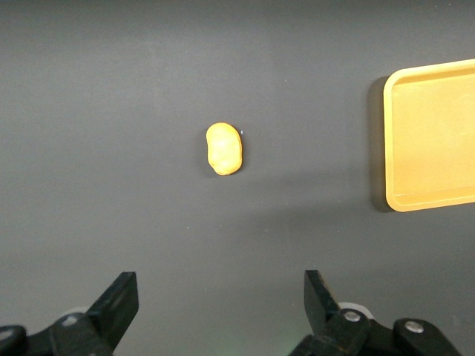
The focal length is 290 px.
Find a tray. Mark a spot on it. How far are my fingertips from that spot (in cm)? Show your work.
Where the fingertips would meet: at (221, 289), depth ≈ 16.4 cm
Tray: at (429, 99), depth ≈ 53.5 cm
Forward = object depth - fingertip depth = 53.5 - 16.4 = 37.1 cm
Right of the fingertips ≈ 36.6 cm
Down from the fingertips ≈ -21.5 cm
Distance = √(forward² + right² + down²) = √(37.1² + 36.6² + (-21.5)²) = 56.4 cm
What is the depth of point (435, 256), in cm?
61.0
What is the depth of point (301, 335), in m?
0.648
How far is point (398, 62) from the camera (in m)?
0.521
